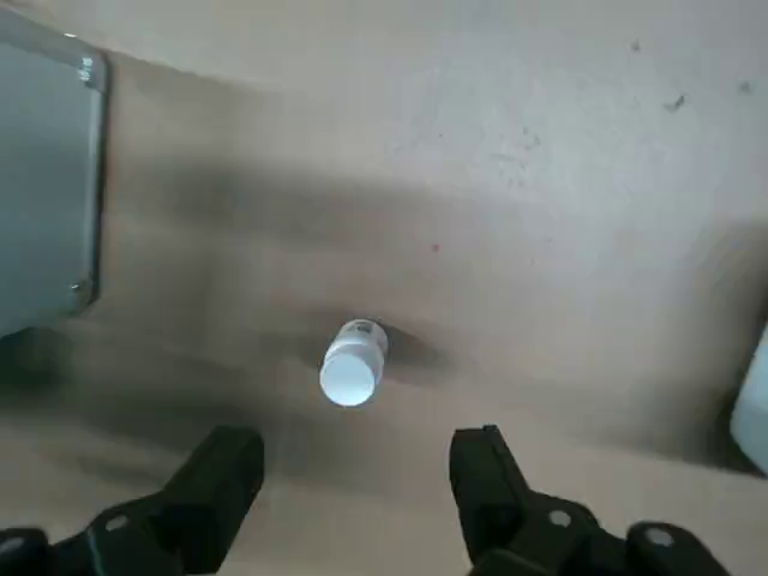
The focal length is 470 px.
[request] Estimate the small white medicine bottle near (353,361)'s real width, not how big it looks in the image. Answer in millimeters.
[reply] 32 mm
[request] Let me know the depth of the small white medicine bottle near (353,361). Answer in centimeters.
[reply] 24.4 cm
